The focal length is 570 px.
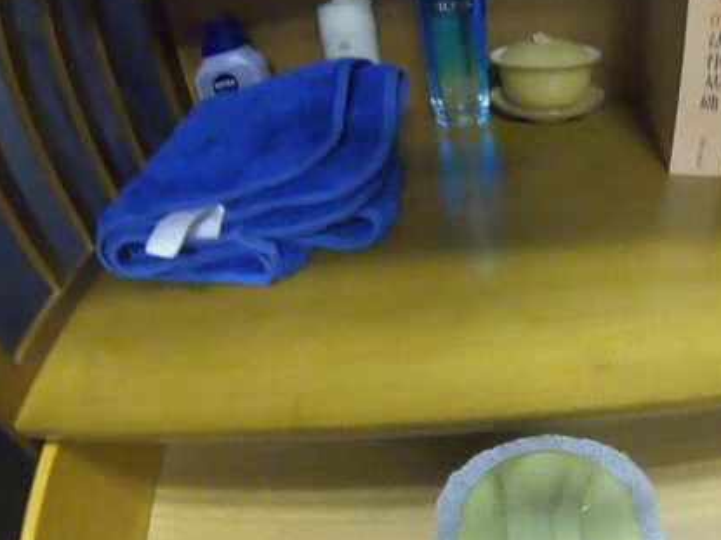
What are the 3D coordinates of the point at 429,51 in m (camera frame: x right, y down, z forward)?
(0.041, -0.193, 0.407)

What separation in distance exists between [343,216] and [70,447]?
0.22m

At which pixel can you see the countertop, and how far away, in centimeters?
(539, 306), 25.3 centimeters

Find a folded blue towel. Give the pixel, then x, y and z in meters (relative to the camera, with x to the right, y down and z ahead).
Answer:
(270, 169), at (-0.052, -0.063, 0.308)

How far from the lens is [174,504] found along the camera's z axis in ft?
1.14

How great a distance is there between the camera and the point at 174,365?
282mm

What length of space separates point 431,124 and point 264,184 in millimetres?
206

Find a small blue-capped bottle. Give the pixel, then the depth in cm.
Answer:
(224, 63), 43.7 cm

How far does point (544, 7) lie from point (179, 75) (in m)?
0.32

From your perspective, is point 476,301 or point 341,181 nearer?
point 476,301

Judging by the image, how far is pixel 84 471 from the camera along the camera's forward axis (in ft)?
0.98

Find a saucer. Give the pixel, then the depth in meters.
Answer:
[548,115], 0.406 meters

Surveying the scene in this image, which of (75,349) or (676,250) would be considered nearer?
(676,250)

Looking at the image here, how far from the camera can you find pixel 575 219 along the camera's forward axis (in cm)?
30.5

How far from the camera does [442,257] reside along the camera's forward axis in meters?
0.30

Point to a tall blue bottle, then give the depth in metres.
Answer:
(452,32), 0.386 metres

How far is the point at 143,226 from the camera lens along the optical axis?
0.32 m

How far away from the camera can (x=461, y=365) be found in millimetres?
235

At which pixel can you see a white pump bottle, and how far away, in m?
[346,11], 0.402 m

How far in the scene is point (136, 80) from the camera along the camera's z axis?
42.6cm

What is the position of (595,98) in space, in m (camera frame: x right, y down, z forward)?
(0.173, -0.162, 0.404)

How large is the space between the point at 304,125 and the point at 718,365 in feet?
0.84
